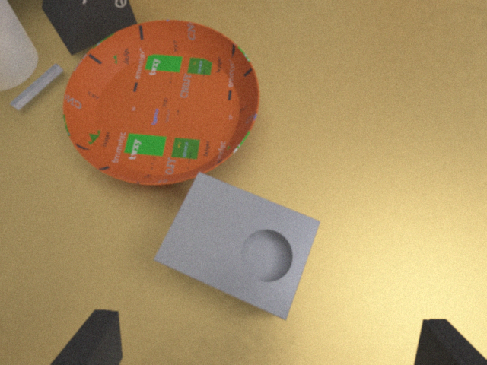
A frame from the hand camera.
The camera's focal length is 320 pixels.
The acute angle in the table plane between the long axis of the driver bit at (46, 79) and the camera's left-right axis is 55°.
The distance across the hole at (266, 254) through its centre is 1.0 in.
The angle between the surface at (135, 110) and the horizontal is 0°.
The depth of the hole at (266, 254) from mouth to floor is 0.4 in.
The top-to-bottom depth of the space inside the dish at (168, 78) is 0.7 in.
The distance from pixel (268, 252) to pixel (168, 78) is 5.9 in.
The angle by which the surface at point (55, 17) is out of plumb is 38°.
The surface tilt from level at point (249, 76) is 59°.
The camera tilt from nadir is 20°.
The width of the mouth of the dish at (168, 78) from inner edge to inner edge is 5.0 in.
